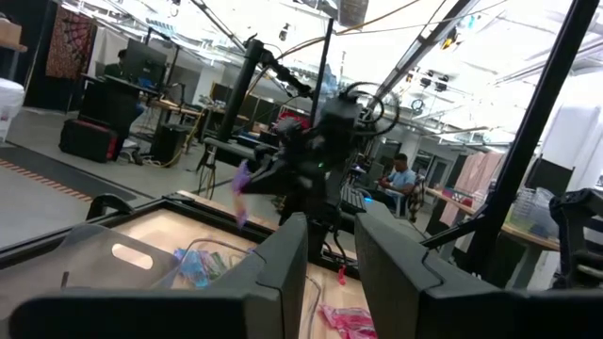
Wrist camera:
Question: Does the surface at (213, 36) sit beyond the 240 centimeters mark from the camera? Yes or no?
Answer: yes

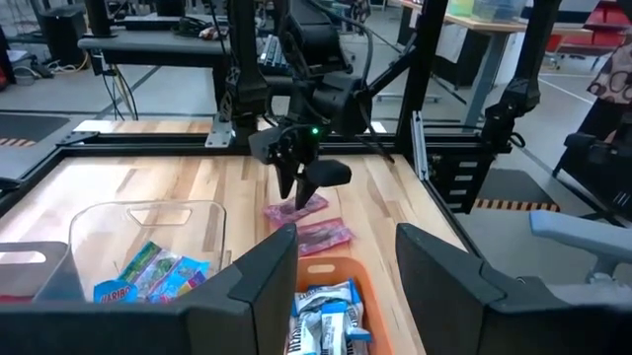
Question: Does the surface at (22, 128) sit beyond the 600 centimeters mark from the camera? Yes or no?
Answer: no

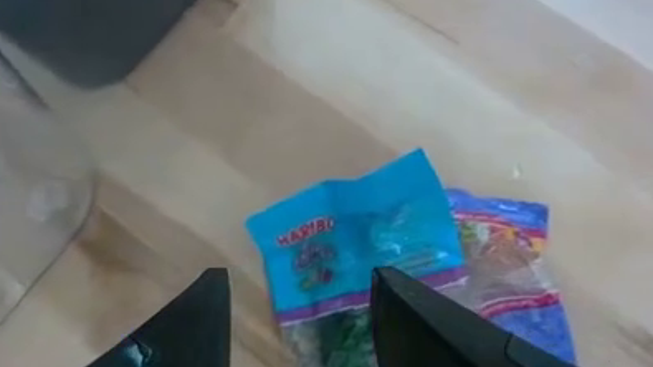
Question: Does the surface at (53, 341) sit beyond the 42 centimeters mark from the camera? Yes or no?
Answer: no

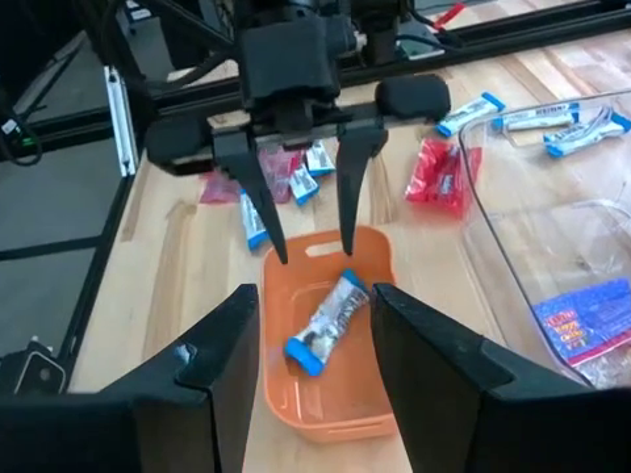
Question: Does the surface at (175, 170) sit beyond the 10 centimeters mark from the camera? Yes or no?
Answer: yes

